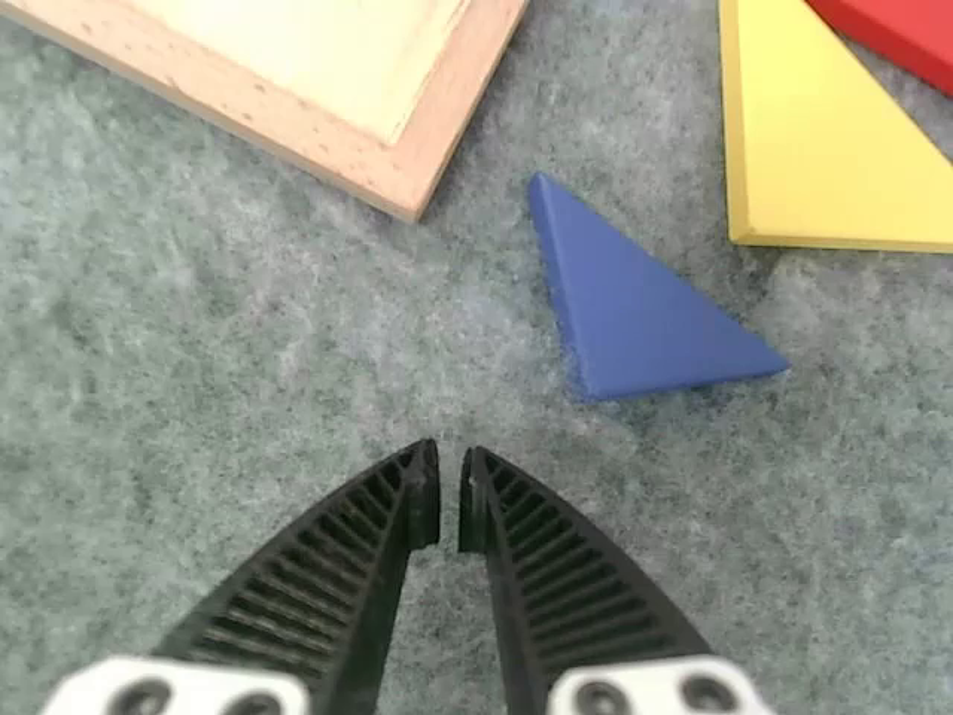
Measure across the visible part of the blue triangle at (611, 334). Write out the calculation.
Actual span ≈ 3.2 cm
Edges: (575, 383), (665, 264)
Apparent span = √((665 - 575)² + (383 - 264)²) = 149 px
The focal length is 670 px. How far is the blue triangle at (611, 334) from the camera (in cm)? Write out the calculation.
Distance from the camera = focal length × actual span / apparent span = 670 × 3.2 / 149 = 14.4 cm
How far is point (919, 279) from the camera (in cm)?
16.3
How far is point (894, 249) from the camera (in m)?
0.160
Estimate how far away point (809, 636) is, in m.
0.151
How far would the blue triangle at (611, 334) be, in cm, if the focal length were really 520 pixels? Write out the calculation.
Distance from the camera = focal length × actual span / apparent span = 520 × 3.2 / 149 = 11.2 cm
